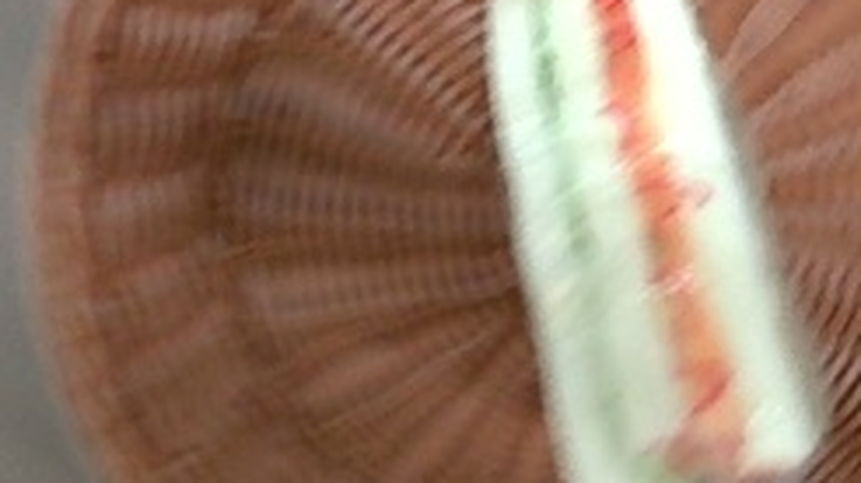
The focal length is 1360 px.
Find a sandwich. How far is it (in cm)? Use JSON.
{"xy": [642, 246], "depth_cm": 28.2}
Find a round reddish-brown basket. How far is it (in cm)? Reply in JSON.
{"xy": [239, 386], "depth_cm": 38.3}
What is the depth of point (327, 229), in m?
0.380
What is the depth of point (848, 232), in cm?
36.5
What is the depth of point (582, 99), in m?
0.307
